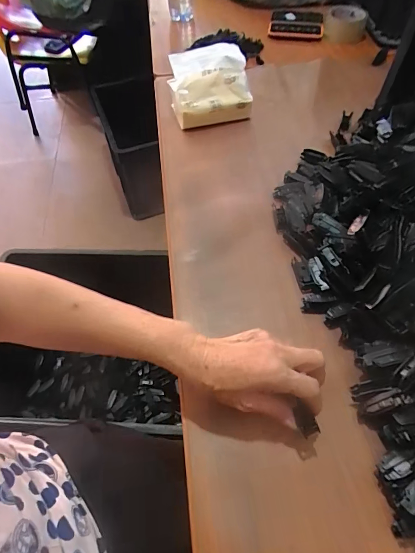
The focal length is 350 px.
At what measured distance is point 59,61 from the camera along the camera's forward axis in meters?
1.36

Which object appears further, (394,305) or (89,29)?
(89,29)

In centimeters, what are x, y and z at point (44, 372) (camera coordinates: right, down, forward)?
(-46.4, 27.4, 98.7)

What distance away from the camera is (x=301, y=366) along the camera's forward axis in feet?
1.06

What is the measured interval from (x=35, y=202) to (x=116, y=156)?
2.089 ft

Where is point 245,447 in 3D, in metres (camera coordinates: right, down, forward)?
(0.038, 0.171, 0.349)

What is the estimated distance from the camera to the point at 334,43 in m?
0.86

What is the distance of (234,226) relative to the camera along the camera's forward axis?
51.1 cm

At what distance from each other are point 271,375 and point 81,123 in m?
1.77

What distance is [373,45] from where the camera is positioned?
0.84 metres

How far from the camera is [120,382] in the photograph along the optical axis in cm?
94.7

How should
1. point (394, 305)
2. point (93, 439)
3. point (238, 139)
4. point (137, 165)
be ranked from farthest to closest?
1. point (137, 165)
2. point (238, 139)
3. point (93, 439)
4. point (394, 305)

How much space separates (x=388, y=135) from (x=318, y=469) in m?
0.51

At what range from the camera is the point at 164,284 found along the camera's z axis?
856 mm

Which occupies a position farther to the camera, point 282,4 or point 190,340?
point 282,4

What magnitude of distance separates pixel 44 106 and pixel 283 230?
162.3 cm

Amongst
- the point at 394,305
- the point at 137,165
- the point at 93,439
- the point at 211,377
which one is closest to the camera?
the point at 211,377

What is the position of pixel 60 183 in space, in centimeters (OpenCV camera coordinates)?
(-63.7, -40.1, 149.9)

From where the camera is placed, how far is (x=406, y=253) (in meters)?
0.39

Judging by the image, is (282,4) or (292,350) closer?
(292,350)

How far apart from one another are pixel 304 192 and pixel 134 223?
95.4 centimetres

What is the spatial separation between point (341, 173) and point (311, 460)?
403mm

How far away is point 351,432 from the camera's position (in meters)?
0.36
